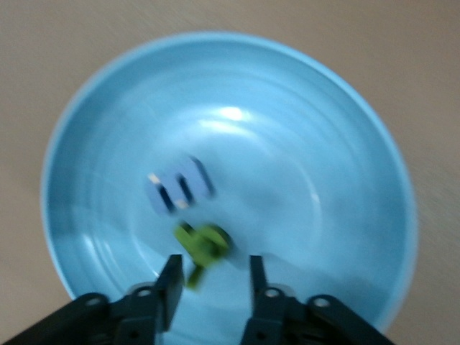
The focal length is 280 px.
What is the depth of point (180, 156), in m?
0.161
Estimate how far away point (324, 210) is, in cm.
15.0
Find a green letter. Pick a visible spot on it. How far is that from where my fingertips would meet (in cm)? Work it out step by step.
Where the fingertips would meet: at (214, 280), depth ≈ 16.4 cm
Green letter: at (205, 248), depth ≈ 16.4 cm
Forward = object depth - fingertip depth = 16.4 - 16.4 = 0.0 cm
Right of the fingertips ≈ -0.6 cm
Down from the fingertips ≈ -1.9 cm
Distance = sqrt(forward^2 + right^2 + down^2) = sqrt(0.0^2 + (-0.6)^2 + (-1.9)^2) = 2.0 cm
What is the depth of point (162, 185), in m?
0.166
